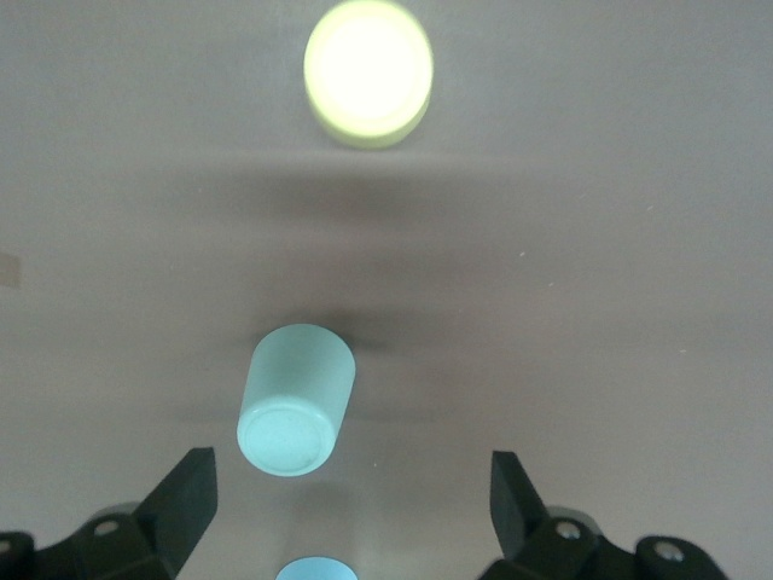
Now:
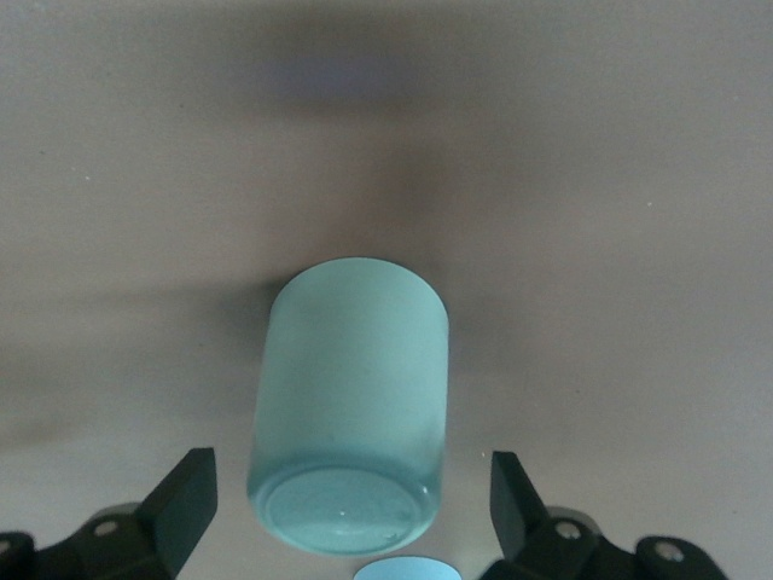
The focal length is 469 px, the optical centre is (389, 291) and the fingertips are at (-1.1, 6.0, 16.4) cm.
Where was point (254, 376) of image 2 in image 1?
[238, 390]
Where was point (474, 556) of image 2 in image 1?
[368, 562]
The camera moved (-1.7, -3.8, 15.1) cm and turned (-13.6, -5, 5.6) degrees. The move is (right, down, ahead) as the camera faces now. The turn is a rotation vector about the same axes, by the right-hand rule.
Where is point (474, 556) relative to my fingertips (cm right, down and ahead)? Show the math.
Same point in image 1: (368, 562)
Lens distortion: small
Without the rotation = (368, 562) rotated by (13.6, 5, -5.6) degrees = (428, 428)
Shift in y = 428 - 556 = -128 px
Pixels from centre = 428 - 291 = 137 px
Depth = (focal length × move down - pixels from centre × move ahead) / shift = (469 × (-3.8) - 137 × 15.1) / (-128) = (-1782.2 - 2068.7) / (-128) = -3850.9 / (-128) = 30.1 cm
Right of the camera ≈ 5.5 cm
Down from the camera ≈ 17.2 cm
From the fingertips = (right, down, depth) - fingertips = (5.5, 17.2, 30.1) - (-1.1, 6.0, 16.4) = (6.6, 11.2, 13.7) cm
Would closing now pinch that exact spot? no
